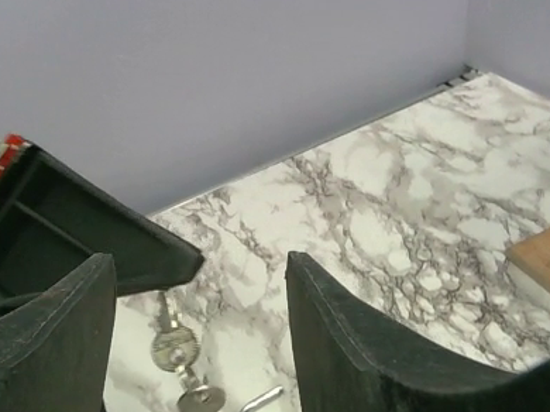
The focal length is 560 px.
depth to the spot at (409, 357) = 7.9 cm
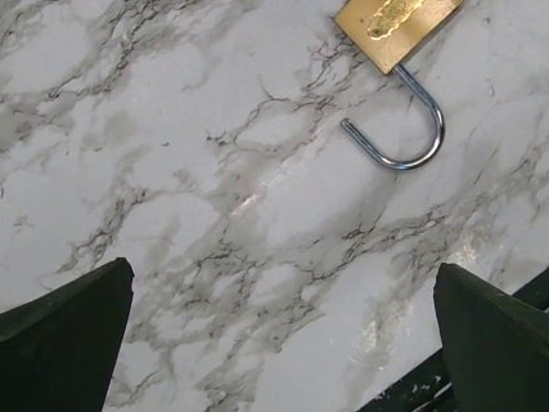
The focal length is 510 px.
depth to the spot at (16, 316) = 10.3 cm
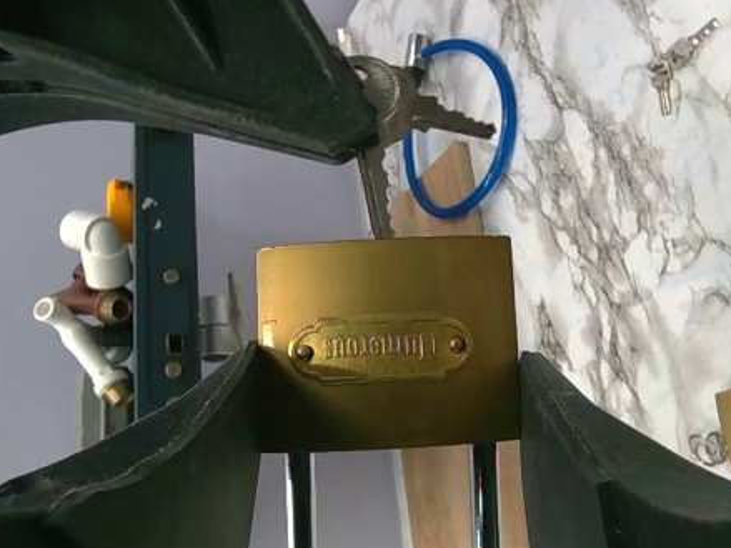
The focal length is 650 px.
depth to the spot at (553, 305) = 55.7 cm
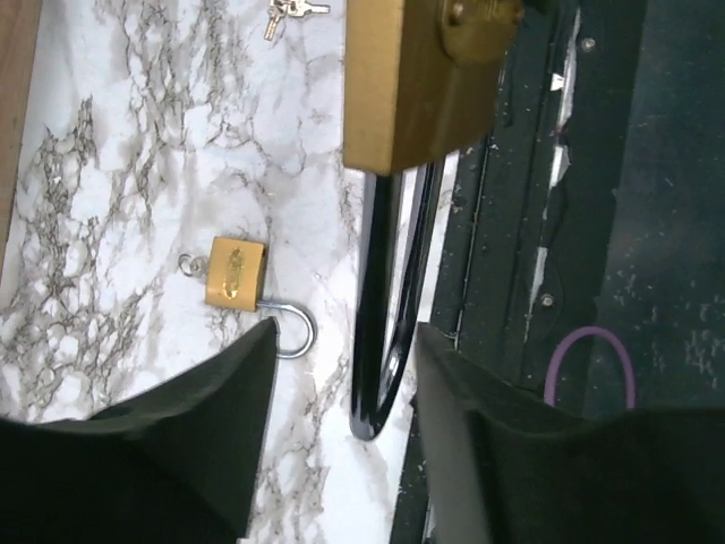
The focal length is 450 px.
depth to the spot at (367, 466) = 43.5 cm
